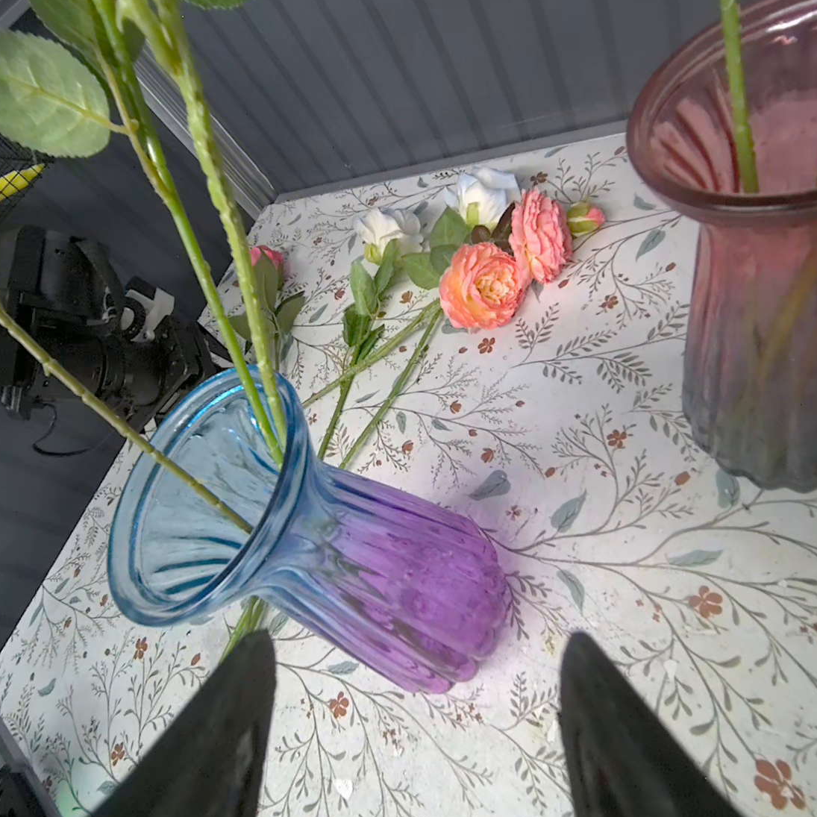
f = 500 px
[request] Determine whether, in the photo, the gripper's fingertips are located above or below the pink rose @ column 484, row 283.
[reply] Below
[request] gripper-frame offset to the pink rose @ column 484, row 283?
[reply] Right 6.3 cm, then down 4.1 cm, then forward 35.3 cm
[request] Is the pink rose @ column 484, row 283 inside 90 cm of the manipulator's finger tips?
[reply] Yes
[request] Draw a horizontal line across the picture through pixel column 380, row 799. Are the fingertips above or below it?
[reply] Above
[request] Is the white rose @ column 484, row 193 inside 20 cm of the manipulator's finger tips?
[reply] No
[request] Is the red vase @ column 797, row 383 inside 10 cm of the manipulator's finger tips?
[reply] No
